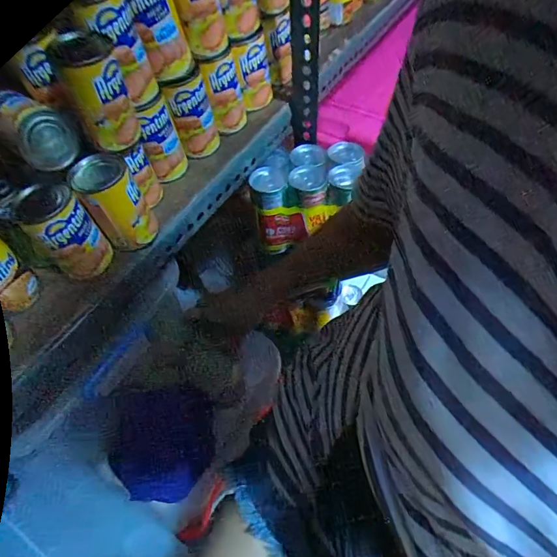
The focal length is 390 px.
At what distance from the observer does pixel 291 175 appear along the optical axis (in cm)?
51.7

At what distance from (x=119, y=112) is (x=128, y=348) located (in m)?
0.340

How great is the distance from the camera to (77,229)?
354 mm

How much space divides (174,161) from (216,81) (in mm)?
105

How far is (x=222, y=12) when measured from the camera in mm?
444

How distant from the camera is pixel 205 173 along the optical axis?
494 mm

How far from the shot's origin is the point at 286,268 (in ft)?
1.977

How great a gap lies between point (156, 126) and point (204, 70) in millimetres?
87

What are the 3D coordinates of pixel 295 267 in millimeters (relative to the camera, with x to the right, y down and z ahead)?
(26, -17, 602)

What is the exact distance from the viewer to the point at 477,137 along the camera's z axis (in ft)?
0.457

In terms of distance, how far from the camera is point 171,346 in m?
0.591

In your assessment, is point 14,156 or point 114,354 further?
point 114,354

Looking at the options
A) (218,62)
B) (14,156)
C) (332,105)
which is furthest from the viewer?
(332,105)

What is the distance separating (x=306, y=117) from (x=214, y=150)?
14.4 centimetres

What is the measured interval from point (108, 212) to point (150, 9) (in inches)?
7.90

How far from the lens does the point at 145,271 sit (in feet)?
1.761

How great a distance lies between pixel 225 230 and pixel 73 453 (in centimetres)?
36.7

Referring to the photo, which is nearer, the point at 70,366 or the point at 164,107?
the point at 164,107

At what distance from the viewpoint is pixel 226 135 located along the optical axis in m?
0.505

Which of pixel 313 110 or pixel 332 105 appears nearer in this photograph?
pixel 313 110

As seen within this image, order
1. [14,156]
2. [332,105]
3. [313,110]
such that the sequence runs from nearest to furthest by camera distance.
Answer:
[14,156], [313,110], [332,105]

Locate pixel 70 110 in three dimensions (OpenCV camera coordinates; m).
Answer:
(-0.182, -0.147, 0.339)

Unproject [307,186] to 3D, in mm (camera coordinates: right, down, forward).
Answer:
(38, -120, 508)
